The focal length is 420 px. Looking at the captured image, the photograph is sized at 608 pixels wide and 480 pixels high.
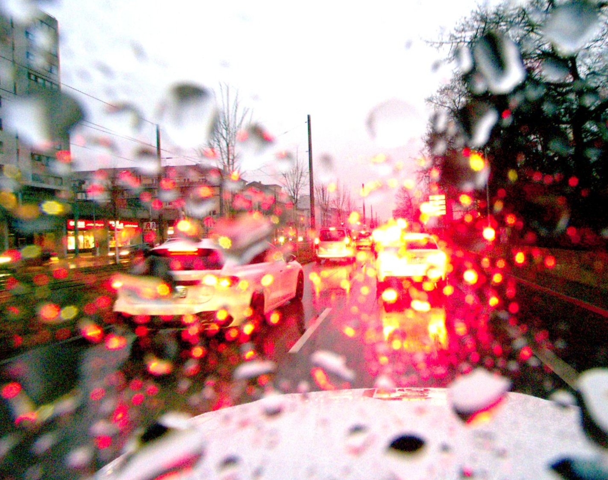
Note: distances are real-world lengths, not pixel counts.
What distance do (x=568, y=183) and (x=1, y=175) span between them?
2509 inches

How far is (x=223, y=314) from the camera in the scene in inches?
226

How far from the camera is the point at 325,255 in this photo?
20680mm

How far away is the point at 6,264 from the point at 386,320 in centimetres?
3041

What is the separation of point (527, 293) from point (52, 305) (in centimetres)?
1341

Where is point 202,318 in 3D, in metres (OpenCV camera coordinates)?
(-1.20, 0.97, 5.67)

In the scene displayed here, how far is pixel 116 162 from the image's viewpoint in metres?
28.8

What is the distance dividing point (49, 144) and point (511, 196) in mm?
71880

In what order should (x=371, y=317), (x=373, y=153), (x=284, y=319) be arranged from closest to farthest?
(x=284, y=319) → (x=371, y=317) → (x=373, y=153)

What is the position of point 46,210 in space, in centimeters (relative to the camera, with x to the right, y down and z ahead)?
(-2592, -318, 5006)

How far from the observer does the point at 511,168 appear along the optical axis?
16155mm

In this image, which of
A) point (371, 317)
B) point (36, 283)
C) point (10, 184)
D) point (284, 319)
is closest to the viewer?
point (284, 319)

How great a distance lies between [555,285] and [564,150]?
10.1 meters

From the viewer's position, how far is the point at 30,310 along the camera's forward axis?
10.1 meters

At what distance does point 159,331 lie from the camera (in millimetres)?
5684

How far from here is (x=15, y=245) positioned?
55.7m

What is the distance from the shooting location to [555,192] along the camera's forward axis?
53.8 feet

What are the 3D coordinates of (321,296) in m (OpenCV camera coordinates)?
(1.01, 2.68, 20.60)

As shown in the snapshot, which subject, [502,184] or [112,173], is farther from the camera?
[112,173]

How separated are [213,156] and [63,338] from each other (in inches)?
414

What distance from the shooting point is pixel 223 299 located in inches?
228

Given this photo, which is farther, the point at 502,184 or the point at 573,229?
the point at 502,184

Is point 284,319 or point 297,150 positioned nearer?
point 284,319
